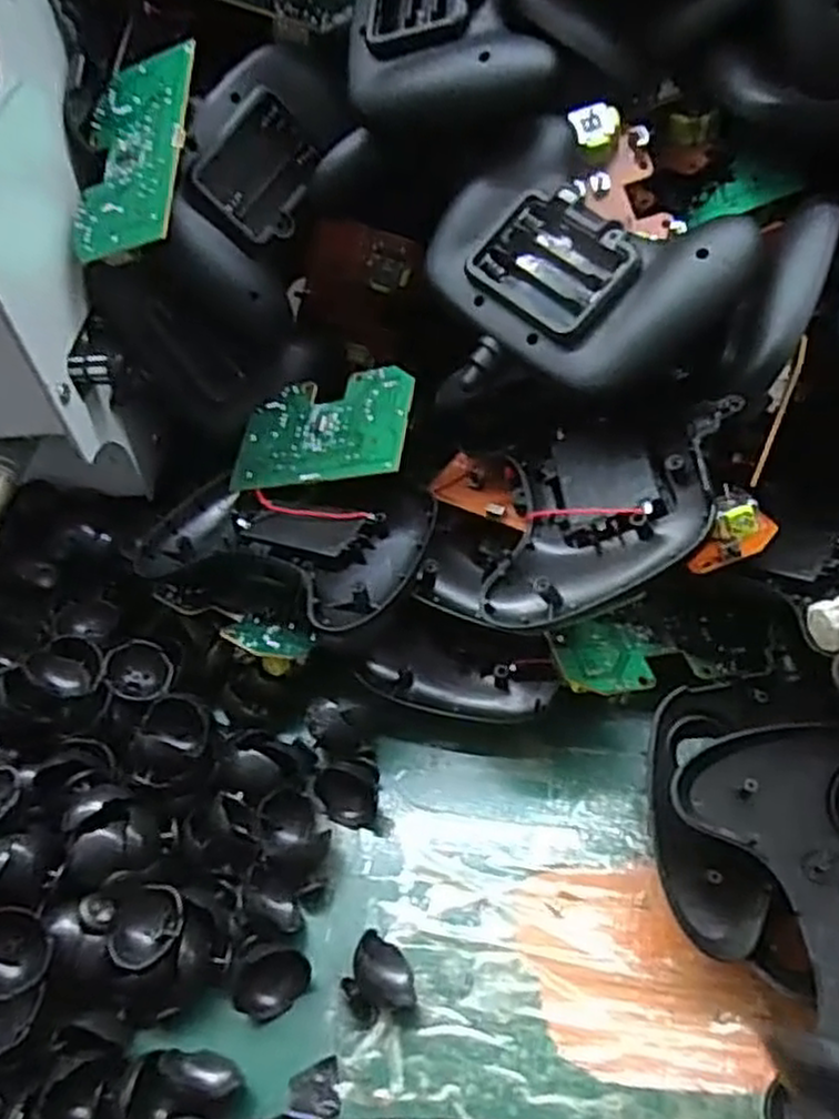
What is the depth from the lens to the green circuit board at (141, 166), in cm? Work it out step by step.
Opposite edges: (154, 54), (116, 259)
Real size across the line of sight ≈ 8.6 cm
Size in the image = √((154 − 116)² + (259 − 54)²) = 208 px
Focal length ≈ 830 px
Distance from the camera = focal length × real size / size in the image = 830 × 8.6 / 208 = 34.3 cm
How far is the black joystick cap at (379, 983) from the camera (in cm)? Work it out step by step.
Opposite edges: (371, 929), (371, 1024)
Real size across the line of sight ≈ 3.2 cm
Size in the image = 1024 − 929 = 95 px
Distance from the camera = focal length × real size / size in the image = 830 × 3.2 / 95 = 28.0 cm
